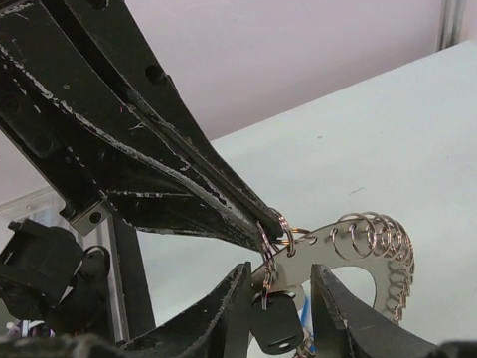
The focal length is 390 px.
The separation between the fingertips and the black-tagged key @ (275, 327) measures 0.04 m.
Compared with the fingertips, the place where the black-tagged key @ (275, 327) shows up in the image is lower.
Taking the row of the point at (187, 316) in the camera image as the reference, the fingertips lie above it.
